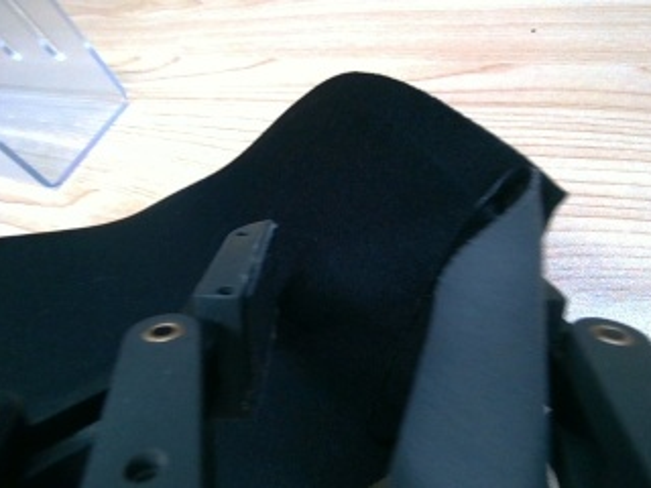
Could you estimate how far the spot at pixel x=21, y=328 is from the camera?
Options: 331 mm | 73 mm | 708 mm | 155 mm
155 mm
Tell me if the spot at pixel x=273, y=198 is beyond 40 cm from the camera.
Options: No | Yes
No
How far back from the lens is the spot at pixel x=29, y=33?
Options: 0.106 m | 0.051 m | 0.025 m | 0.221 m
0.221 m
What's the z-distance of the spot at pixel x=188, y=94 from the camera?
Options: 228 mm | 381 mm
228 mm
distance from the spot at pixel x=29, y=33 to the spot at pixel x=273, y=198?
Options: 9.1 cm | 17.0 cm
17.0 cm
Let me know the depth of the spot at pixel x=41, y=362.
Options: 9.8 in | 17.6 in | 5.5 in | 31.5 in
5.5 in
